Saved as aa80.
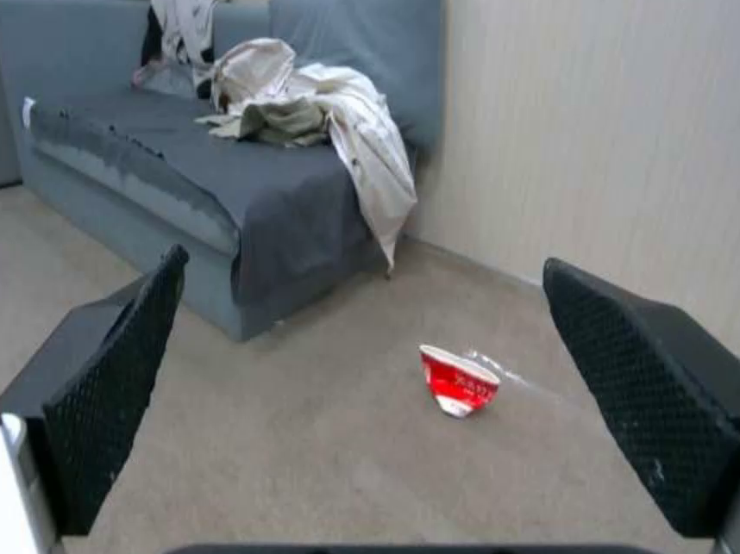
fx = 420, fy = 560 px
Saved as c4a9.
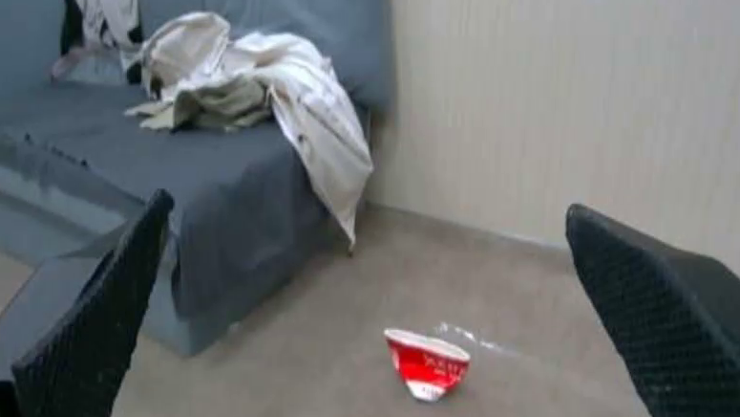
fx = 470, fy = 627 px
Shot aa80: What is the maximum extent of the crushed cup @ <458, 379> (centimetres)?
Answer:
~13.2 cm
